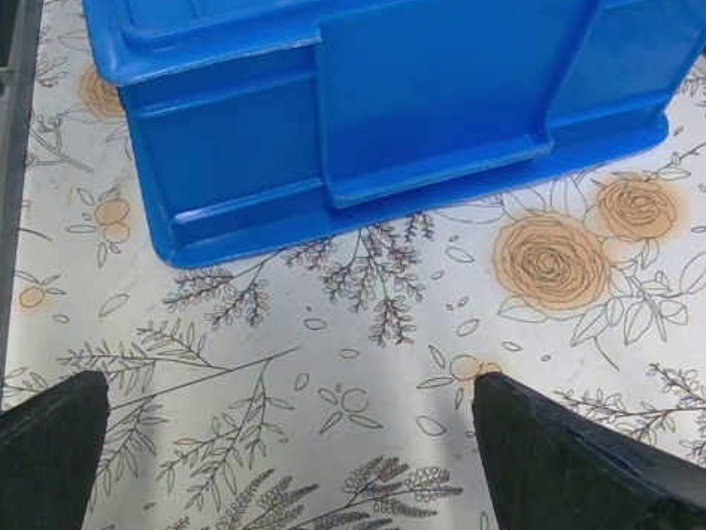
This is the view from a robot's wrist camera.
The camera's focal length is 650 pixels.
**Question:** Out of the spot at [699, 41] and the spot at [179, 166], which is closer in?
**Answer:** The spot at [179, 166]

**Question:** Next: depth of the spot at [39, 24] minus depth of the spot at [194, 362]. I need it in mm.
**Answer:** 78 mm

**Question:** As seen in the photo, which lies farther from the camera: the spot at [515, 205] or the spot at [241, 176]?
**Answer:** The spot at [515, 205]

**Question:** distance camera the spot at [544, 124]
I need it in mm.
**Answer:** 225 mm

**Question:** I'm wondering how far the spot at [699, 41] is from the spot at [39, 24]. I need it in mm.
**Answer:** 260 mm

